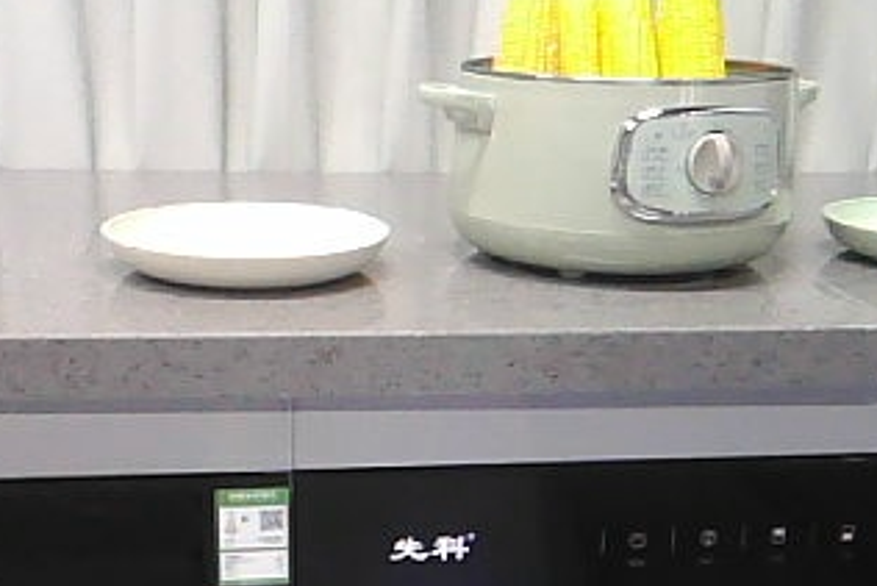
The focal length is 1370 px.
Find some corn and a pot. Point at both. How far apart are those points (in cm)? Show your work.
Corn: pixel (692, 40), depth ~ 99.7 cm
Pot: pixel (575, 173), depth ~ 89.5 cm
Gap across the image ~ 15.1 cm
Depth gap = 99.7 - 89.5 = 10.2 cm
Distance = sqrt(gap across the image**2 + depth gap**2) = sqrt(15.1**2 + 10.2**2) = 18.2 cm
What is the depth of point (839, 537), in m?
0.900
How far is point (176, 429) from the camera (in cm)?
81.6
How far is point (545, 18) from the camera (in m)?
0.995
